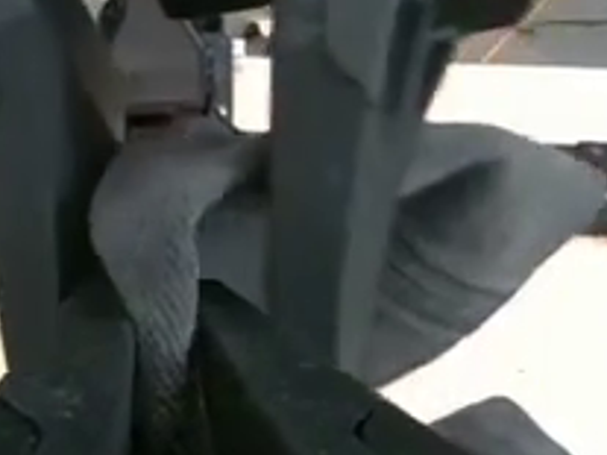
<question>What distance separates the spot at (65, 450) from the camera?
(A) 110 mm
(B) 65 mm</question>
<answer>(B) 65 mm</answer>
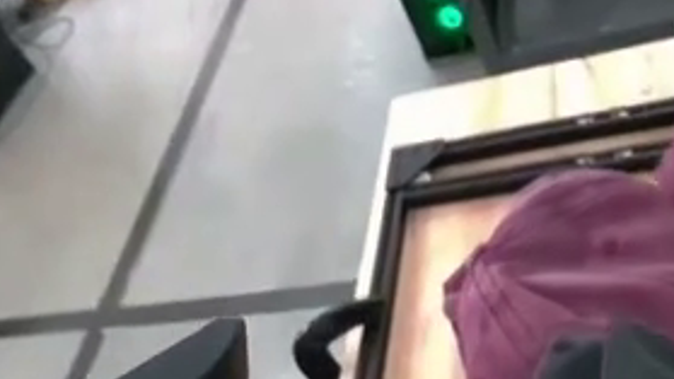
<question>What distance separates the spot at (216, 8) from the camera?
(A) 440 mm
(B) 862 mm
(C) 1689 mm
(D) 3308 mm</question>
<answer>(D) 3308 mm</answer>
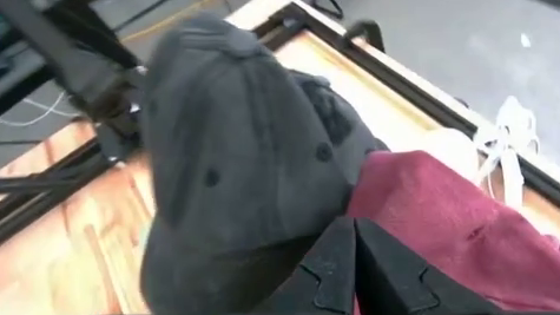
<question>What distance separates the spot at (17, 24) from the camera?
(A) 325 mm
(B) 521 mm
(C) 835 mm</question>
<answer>(B) 521 mm</answer>
